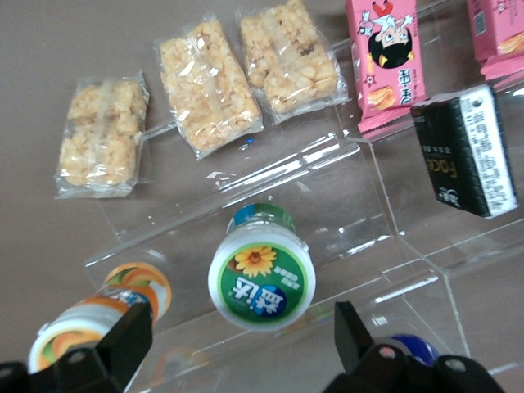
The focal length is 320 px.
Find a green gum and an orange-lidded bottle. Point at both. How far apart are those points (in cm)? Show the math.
Green gum: at (262, 278), depth ≈ 15.7 cm
Orange-lidded bottle: at (102, 315), depth ≈ 16.7 cm
Offset across the image ≈ 8.8 cm
Depth offset = 16.7 - 15.7 = 1.0 cm
Total distance = sqrt(offset across the image^2 + depth offset^2) = sqrt(8.8^2 + 1.0^2) = 8.9 cm
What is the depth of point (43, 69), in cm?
30.2
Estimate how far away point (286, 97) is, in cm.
25.3
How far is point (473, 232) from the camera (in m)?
0.332
